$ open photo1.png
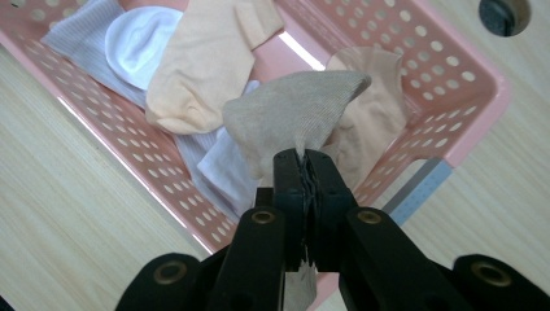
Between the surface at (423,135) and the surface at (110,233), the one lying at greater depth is the surface at (110,233).
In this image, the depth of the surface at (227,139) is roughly 0.227 m.
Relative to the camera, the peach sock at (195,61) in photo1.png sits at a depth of 0.243 m.
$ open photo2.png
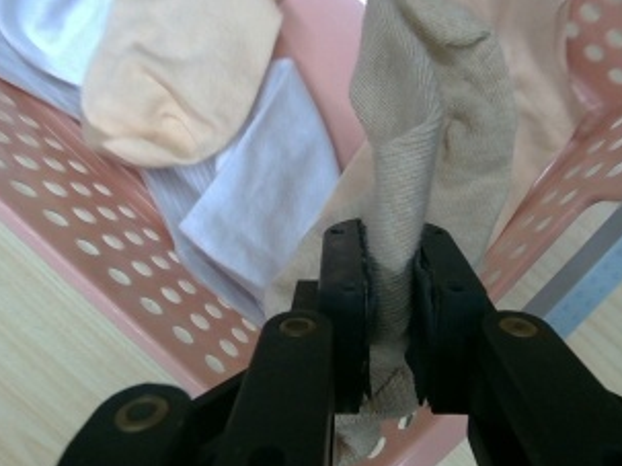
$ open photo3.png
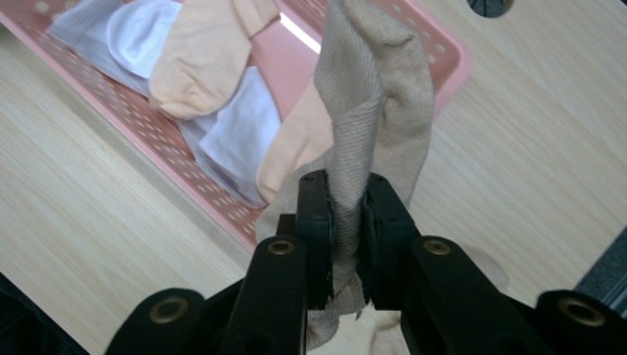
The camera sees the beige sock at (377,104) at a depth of 0.088 m.
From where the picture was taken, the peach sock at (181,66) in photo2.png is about 0.200 m away.
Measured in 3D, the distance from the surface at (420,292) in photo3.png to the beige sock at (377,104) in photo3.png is 0.050 m.
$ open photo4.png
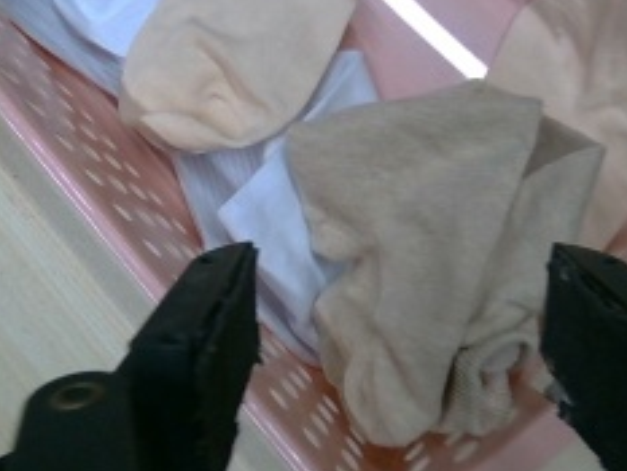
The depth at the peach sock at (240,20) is 0.240 m.
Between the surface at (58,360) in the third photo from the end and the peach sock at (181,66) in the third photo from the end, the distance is 0.161 m.
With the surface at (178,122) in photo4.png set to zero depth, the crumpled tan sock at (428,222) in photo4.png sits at -0.049 m.
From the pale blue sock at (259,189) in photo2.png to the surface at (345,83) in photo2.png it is 0.069 m.
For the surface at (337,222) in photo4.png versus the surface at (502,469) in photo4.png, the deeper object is the surface at (337,222) in photo4.png.
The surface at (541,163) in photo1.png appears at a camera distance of 0.259 m.
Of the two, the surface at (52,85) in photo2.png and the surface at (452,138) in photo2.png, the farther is the surface at (52,85) in photo2.png.
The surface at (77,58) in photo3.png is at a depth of 0.273 m.
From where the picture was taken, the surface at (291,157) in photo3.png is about 0.297 m away.
